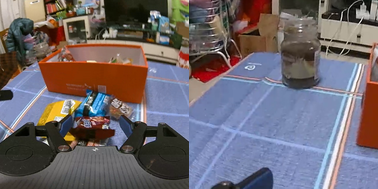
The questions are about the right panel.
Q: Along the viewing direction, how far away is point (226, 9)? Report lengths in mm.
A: 1359 mm
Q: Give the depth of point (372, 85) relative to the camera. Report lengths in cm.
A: 24.2 cm
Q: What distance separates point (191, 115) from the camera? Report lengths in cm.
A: 39.6 cm
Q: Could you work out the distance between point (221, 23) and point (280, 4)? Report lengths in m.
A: 0.631 m
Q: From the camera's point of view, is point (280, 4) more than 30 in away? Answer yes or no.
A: Yes
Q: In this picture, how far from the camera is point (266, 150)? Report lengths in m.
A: 0.307 m
